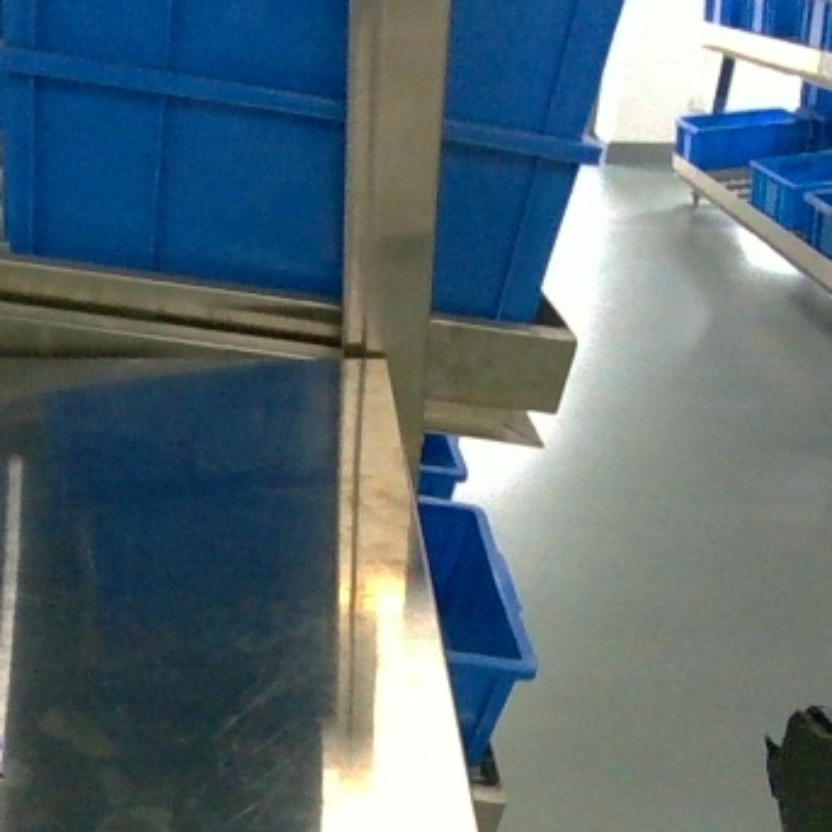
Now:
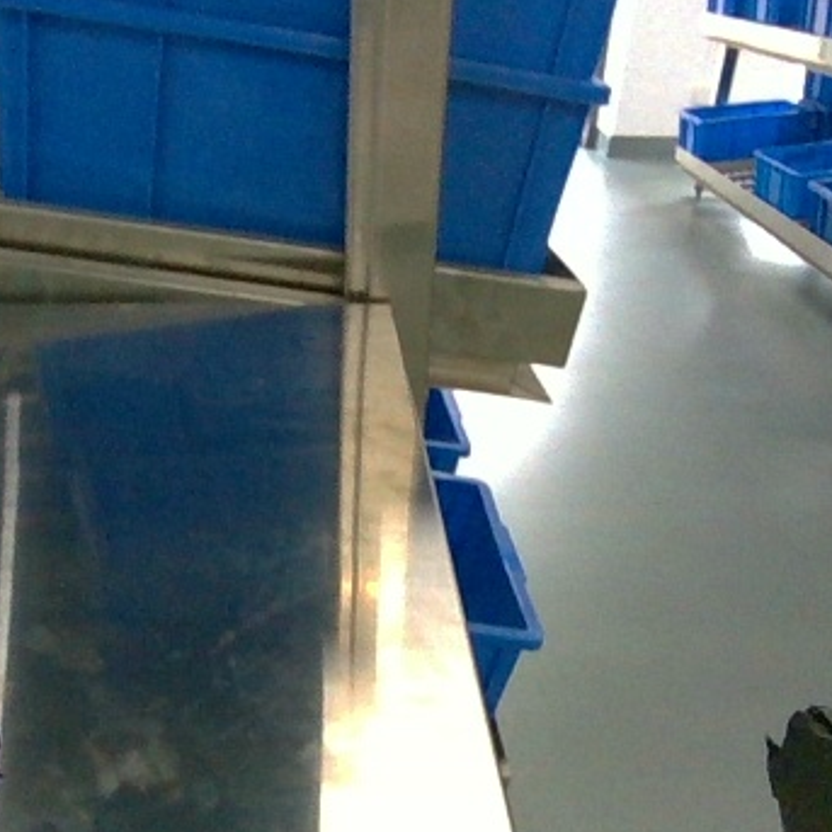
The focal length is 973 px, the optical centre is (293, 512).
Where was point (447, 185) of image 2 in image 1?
[441, 239]
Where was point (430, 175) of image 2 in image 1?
[424, 236]
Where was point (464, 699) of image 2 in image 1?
[451, 781]
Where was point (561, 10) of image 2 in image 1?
[552, 73]
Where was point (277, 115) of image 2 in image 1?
[276, 172]
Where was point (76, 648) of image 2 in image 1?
[87, 733]
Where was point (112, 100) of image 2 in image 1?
[116, 158]
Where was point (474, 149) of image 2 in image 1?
[467, 204]
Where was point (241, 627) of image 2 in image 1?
[243, 709]
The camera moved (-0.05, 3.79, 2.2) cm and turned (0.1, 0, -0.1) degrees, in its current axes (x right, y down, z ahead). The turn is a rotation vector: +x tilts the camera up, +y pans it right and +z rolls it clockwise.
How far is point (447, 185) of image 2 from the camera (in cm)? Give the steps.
Same point in image 1: (441, 239)
Lens distortion: small
With the camera's turn undone = (441, 239) rotated by (-0.1, 0, 0.1) degrees = (441, 241)
Shift in y = 241 − 185 = 56 px
Pixels from centre = 241 − 512 = -271 px
Depth = (focal length × move down − pixels from centre × move ahead) / shift = (973 × 3.79 − (-271) × 2.2) / 56 = (3687.67 − (-596.2)) / 56 = 4283.87 / 56 = 76.5 cm
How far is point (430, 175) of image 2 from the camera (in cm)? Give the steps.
Same point in image 1: (424, 236)
Lens distortion: small
With the camera's turn undone = (424, 236) rotated by (-0.1, 0, 0.1) degrees = (424, 238)
Shift in y = 238 − 175 = 63 px
Pixels from centre = 238 − 512 = -274 px
Depth = (focal length × move down − pixels from centre × move ahead) / shift = (973 × 3.79 − (-274) × 2.2) / 63 = (3687.67 − (-602.8)) / 63 = 4290.47 / 63 = 68.1 cm
